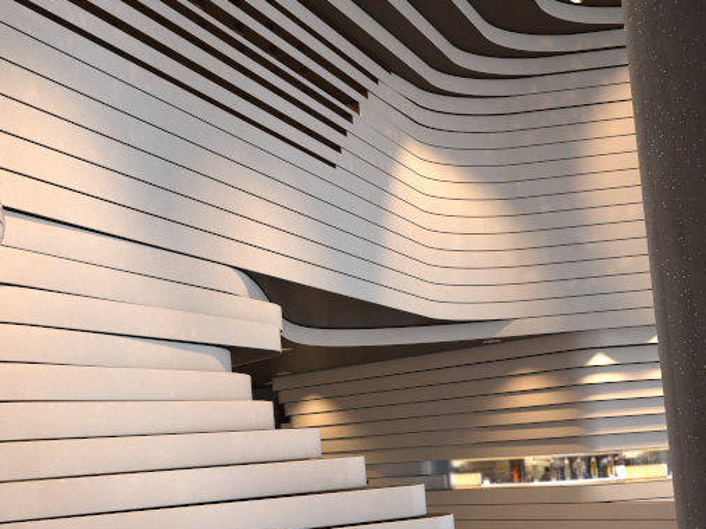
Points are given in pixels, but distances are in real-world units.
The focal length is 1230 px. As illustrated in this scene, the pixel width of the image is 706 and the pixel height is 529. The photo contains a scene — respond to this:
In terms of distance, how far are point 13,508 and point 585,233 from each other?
8.59 meters

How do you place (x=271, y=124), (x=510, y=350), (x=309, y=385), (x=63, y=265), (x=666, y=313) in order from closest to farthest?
(x=666, y=313) → (x=63, y=265) → (x=271, y=124) → (x=510, y=350) → (x=309, y=385)

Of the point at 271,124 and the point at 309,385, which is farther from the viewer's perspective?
the point at 309,385

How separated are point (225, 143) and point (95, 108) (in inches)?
64.4

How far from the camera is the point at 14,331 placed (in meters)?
5.53

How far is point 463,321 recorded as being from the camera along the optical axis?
12.8m

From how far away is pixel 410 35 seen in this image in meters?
11.5

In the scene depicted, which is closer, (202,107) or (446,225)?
(202,107)

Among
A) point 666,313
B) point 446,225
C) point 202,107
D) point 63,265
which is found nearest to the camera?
point 666,313

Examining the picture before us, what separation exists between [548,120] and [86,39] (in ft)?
24.5

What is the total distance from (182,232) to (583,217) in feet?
21.6

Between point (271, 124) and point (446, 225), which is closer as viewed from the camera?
point (271, 124)

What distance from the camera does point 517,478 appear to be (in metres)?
14.4

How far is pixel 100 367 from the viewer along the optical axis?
605 cm

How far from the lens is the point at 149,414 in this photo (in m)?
6.21

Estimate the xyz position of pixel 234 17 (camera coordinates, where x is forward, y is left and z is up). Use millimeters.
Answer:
(8548, 830, 1716)

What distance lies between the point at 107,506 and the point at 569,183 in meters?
8.27

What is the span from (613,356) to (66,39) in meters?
8.23

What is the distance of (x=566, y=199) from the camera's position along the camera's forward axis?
12946mm

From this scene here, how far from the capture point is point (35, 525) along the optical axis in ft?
17.7

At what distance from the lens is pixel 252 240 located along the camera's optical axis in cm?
821

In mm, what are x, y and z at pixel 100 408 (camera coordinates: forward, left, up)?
(5909, 1236, -708)

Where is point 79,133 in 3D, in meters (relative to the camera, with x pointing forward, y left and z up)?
(6.28, 1.41, 0.68)
